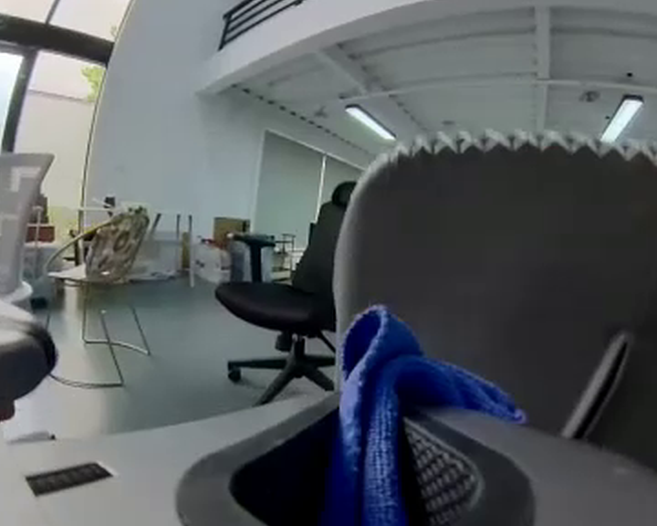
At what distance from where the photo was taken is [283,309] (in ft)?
3.039

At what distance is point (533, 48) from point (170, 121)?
4213 mm

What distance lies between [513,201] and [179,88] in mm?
4386

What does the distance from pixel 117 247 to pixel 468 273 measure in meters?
1.377

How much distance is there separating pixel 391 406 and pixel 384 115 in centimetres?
450.8

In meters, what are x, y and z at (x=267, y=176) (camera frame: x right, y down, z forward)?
(-1.065, -1.475, 4.608)

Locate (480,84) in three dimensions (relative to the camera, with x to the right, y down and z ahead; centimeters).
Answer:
(151.1, -184.5, 225.0)

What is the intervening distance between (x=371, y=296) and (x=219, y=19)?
4953 millimetres

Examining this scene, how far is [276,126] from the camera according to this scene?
443.8 cm

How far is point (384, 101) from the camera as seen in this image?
337.8 centimetres

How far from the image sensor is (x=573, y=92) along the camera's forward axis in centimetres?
197.9

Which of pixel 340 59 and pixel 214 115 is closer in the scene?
pixel 340 59

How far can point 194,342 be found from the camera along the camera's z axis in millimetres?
1658

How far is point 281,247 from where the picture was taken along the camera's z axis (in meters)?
5.004

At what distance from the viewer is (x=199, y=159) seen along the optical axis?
12.070 ft

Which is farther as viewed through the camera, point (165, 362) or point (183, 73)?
point (183, 73)

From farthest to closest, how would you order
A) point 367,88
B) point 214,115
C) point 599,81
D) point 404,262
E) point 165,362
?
point 214,115
point 367,88
point 599,81
point 165,362
point 404,262

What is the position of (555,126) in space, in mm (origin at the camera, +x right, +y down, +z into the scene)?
(3155, -1955, 2859)

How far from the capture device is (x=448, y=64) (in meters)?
2.346

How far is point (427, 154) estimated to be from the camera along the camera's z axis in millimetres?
119

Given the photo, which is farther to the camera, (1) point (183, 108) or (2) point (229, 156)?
(2) point (229, 156)

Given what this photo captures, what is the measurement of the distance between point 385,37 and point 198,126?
2743mm

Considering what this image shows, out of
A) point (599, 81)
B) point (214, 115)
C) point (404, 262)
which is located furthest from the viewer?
point (214, 115)
